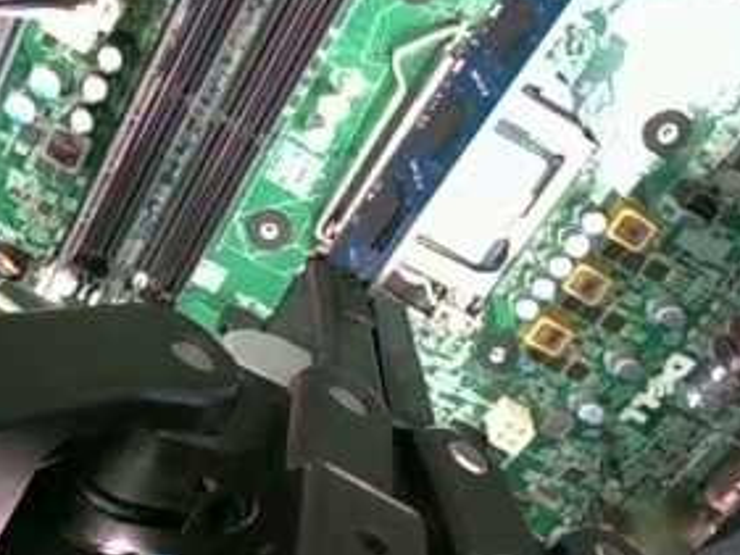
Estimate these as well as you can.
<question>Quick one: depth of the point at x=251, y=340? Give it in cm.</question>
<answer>14.1 cm</answer>
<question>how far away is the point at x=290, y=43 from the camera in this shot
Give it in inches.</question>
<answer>10.4 in</answer>
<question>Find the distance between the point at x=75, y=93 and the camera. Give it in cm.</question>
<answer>26.7 cm</answer>
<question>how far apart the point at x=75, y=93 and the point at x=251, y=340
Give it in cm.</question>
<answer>15.0 cm</answer>
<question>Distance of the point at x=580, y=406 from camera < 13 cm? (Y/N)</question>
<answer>N</answer>
